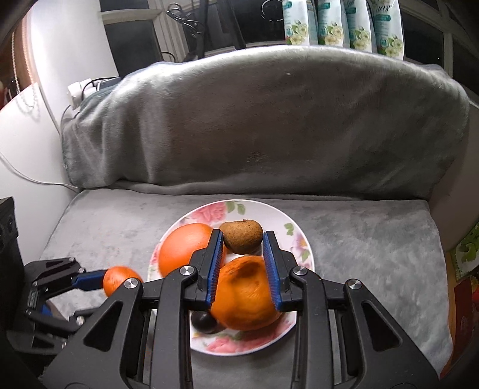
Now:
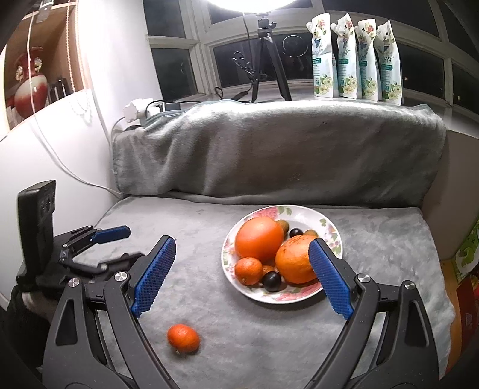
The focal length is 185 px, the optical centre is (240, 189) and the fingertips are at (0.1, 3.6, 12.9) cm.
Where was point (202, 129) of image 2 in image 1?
[128, 105]
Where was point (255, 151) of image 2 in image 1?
[189, 125]
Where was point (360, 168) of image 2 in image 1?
[352, 144]
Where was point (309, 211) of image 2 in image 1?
[271, 210]
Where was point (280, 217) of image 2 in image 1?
[229, 217]
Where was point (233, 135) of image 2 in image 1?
[158, 107]
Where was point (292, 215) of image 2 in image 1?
[245, 215]
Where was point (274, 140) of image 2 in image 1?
[214, 107]
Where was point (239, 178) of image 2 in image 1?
[179, 162]
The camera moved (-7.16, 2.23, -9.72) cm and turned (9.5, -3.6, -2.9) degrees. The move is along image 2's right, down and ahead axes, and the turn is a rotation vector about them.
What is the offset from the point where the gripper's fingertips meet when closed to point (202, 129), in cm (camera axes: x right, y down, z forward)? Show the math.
In image 1: (128, 105)
Lens distortion: too large to triangulate
Depth ~ 33.9 cm
Right of the camera ~ -7.3 cm
Down from the camera ~ -11.5 cm
Offset = (right, down, depth) - fingertips = (-7.3, -11.5, 33.9) - (0.1, 3.6, 12.9) = (-7.4, -15.1, 21.0) cm
Between the fingers? no
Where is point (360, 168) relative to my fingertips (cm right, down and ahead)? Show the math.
In image 1: (352, 144)
Lens distortion: noticeable, but triangulation still works here
With the camera's turn undone = (352, 144) rotated by (-9.5, 3.6, 2.9) degrees = (367, 180)
Shift in y = 180 - 168 = 12 px
Pixels from centre = 180 - 189 = -9 px
Depth = (focal length * move down - pixels from centre * move ahead) / shift = (185 * 2.23 - (-9) * (-9.72)) / 12 = (412.55 - 87.48) / 12 = 325.07 / 12 = 27.1 cm
Right of the camera ~ 20.8 cm
Down from the camera ~ -3.5 cm
Offset = (right, down, depth) - fingertips = (20.8, -3.5, 27.1) - (0.1, 3.6, 12.9) = (20.7, -7.1, 14.2) cm
Between the fingers? no
